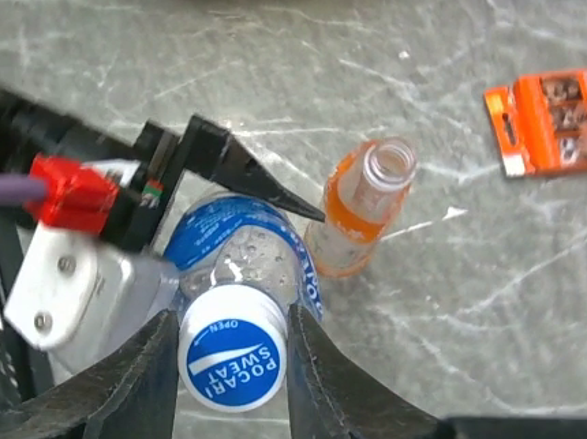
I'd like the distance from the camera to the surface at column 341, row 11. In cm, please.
59.7
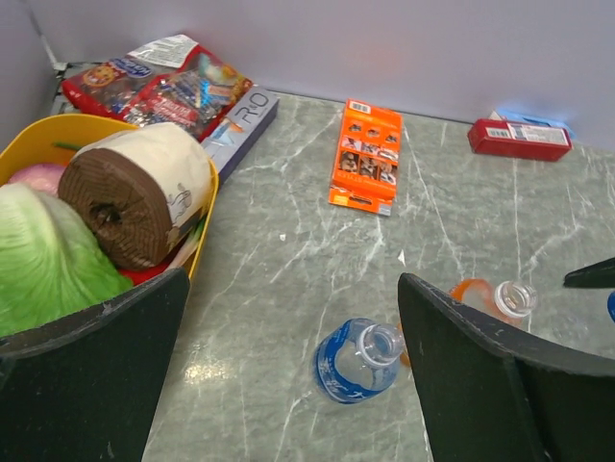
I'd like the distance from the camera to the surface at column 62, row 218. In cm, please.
33.0
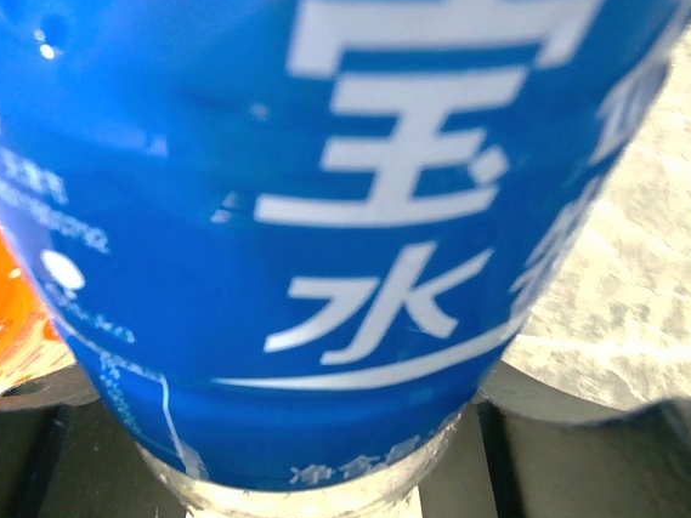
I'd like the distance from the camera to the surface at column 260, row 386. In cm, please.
5.8
